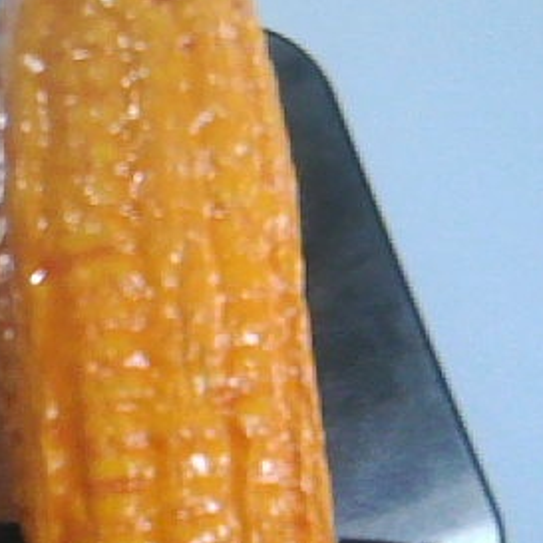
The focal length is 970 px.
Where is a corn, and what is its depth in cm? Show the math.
Location: (136, 195)
Opposite edges: (11, 440), (320, 405)
Size in pixels = sqrt((320 - 11)^2 + (440 - 405)^2) = 311 px
Physical size ≈ 3.4 cm
Depth = focal length * physical size / size in pixels = 970 * 3.4 / 311 = 10.6 cm
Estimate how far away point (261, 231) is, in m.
0.10
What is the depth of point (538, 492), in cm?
26.1
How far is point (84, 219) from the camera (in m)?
0.10
